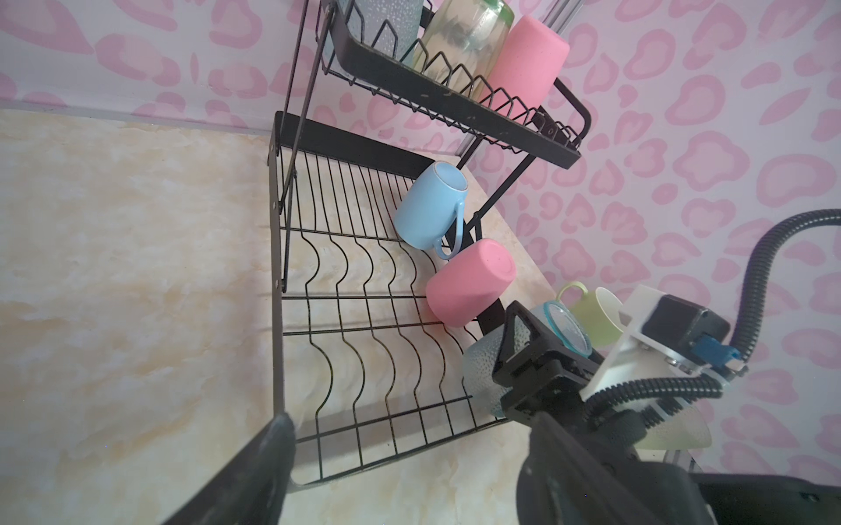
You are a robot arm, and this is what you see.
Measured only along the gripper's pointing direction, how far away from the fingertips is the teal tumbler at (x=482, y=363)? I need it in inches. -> Estimated 6.6 inches.
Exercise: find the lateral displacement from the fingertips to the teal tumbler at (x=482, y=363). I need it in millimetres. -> 75 millimetres to the right or so.
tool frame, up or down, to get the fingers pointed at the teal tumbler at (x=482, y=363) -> The gripper should go down.
